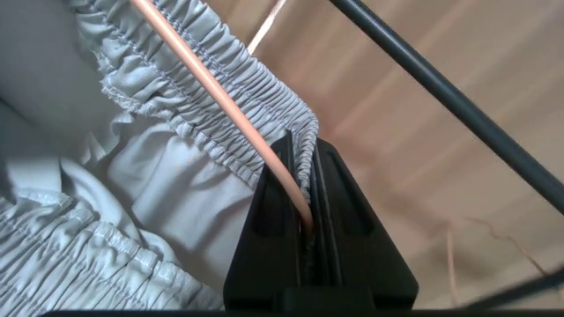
Between pixel (447, 290) and pixel (408, 87), the one more in the foreground is pixel (408, 87).
Checking pixel (481, 58) against pixel (402, 168), the one with less depth is pixel (481, 58).
Measured from the camera, pixel (503, 106) is 521mm away.
Seen from the camera, pixel (345, 124) lies at a depth of 666mm.
Pixel (470, 145) lies at roughly 575mm from the camera.
